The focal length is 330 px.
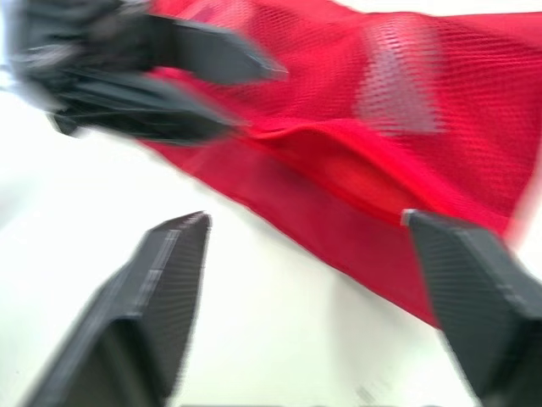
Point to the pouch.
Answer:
(406, 126)

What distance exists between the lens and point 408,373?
12.6cm

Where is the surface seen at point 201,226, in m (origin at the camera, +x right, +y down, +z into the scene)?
(-0.020, 0.006, 0.094)

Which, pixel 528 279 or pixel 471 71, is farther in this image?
pixel 471 71

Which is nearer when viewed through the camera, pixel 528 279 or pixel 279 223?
pixel 528 279

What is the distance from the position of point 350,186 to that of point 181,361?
0.392 feet

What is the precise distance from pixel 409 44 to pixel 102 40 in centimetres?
16.4

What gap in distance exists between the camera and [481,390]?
0.067m

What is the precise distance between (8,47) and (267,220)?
0.143 meters

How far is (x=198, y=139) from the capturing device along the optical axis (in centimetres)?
14.7

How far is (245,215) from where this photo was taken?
0.184 m

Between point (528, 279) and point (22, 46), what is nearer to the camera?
point (528, 279)

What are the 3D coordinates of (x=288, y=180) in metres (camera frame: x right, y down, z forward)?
(0.009, -0.014, 0.187)

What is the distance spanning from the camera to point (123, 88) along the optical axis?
0.142 m

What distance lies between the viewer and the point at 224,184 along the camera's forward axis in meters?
0.201

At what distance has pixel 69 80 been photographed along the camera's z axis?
0.485ft

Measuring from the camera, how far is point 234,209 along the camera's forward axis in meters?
0.189

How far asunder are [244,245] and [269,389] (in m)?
0.068
